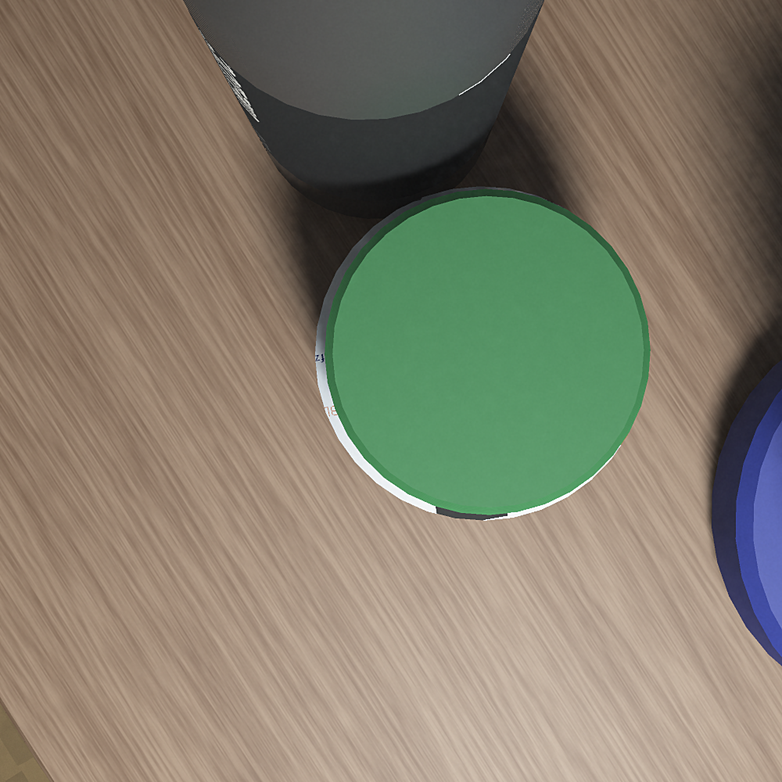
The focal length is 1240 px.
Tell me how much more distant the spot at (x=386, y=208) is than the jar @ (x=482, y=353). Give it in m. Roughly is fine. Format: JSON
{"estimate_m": 0.07}
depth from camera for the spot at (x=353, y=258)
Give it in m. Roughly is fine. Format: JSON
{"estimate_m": 0.31}
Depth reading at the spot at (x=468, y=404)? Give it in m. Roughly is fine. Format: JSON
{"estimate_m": 0.30}
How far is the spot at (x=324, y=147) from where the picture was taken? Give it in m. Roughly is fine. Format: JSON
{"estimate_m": 0.28}
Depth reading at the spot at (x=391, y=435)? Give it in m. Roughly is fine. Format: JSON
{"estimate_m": 0.30}
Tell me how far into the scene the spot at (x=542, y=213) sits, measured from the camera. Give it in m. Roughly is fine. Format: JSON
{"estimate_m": 0.30}
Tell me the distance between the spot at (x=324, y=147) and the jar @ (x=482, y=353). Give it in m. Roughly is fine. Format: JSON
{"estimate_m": 0.06}
